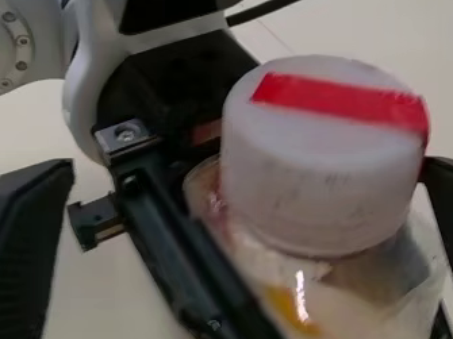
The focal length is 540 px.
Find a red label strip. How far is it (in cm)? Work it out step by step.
Pixel: (394, 108)
Edge pixels: (261, 81), (428, 120)
Size in the image = sqrt((428 - 261)^2 + (120 - 81)^2) = 171 px
Actual size: about 3.4 cm
Depth = focal length * actual size / size in the image = 540 * 3.4 / 171 = 10.7 cm
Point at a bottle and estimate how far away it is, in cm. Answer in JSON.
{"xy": [303, 199], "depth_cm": 9.8}
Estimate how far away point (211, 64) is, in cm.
16.4
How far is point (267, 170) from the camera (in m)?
0.099
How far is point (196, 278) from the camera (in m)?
0.115
